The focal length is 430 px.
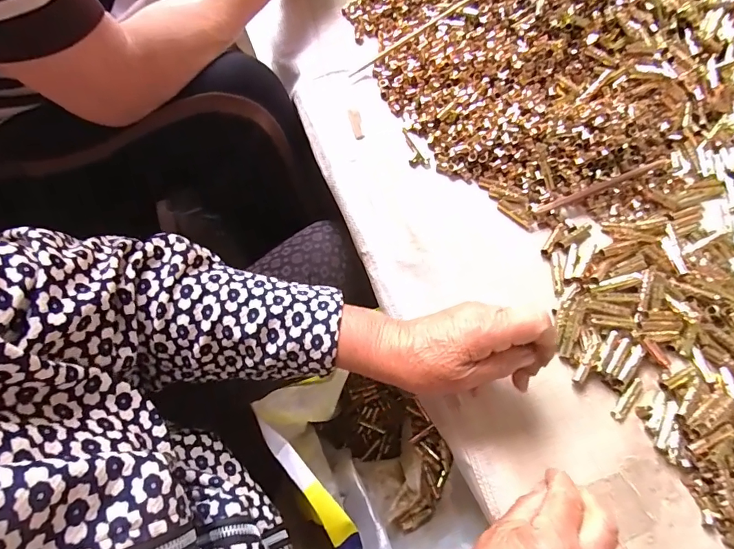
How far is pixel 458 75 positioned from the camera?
0.494 metres

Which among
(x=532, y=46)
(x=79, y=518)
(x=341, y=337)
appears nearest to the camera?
(x=79, y=518)

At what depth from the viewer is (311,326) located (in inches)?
12.35

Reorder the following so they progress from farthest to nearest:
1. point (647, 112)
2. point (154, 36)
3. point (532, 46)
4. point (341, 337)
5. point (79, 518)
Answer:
point (532, 46)
point (647, 112)
point (154, 36)
point (341, 337)
point (79, 518)

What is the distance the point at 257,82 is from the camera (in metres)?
0.489

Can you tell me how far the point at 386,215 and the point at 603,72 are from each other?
327 millimetres

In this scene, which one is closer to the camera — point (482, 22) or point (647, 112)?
point (647, 112)

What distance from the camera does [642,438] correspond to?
0.353m

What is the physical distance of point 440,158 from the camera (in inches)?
18.06

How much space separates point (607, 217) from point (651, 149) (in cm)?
9.8

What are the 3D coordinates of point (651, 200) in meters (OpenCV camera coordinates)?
(0.300, -0.079, 0.458)

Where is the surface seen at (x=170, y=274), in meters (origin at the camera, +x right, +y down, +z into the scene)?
(-0.141, 0.000, 0.311)

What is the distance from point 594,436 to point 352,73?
449 mm

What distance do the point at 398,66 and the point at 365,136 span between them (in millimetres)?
105

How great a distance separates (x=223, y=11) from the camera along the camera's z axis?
1.489 ft

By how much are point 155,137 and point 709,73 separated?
0.656 m

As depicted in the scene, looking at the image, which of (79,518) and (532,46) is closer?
(79,518)

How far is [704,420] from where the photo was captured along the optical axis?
342mm

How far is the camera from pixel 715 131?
50.6cm

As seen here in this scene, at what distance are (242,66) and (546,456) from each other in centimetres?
48.1

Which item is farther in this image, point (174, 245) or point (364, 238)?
point (364, 238)

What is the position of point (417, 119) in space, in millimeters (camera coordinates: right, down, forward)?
(56, -171, 477)

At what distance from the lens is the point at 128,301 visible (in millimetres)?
296
